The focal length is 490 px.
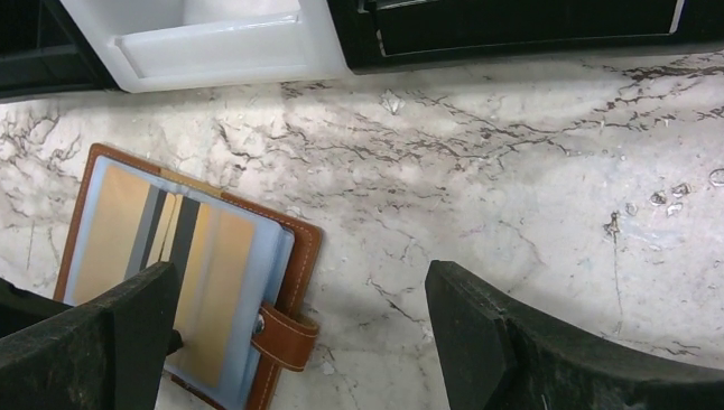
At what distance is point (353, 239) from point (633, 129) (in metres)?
0.12

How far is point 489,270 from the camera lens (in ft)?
0.65

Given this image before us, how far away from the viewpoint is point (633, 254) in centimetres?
18.0

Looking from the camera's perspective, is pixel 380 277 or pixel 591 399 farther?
pixel 380 277

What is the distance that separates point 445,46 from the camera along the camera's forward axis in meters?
0.17

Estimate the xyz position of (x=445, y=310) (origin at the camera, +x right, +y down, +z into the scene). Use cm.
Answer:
(2.3, 2.9, 13.6)

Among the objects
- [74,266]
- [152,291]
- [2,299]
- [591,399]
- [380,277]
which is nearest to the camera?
[591,399]

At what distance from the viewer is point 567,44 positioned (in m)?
0.17

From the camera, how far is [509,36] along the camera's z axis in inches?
6.55

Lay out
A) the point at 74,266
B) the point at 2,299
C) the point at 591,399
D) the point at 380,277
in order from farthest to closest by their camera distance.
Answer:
the point at 74,266
the point at 380,277
the point at 2,299
the point at 591,399

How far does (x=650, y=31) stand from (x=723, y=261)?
81 mm

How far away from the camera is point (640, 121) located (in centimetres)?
18.1

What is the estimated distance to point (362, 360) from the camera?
21.5 cm

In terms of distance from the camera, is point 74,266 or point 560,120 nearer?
point 560,120

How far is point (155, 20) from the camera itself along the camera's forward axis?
0.770ft

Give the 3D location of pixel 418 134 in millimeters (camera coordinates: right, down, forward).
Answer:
(24, -30, 210)

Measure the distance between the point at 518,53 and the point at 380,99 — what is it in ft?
0.21

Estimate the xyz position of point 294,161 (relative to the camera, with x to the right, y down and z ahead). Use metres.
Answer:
(-0.033, -0.021, 0.231)

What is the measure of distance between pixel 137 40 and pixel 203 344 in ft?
0.48

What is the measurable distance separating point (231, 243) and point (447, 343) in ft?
0.42

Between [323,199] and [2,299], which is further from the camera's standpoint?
[323,199]

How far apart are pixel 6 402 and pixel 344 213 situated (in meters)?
0.16

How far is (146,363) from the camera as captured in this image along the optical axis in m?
0.12
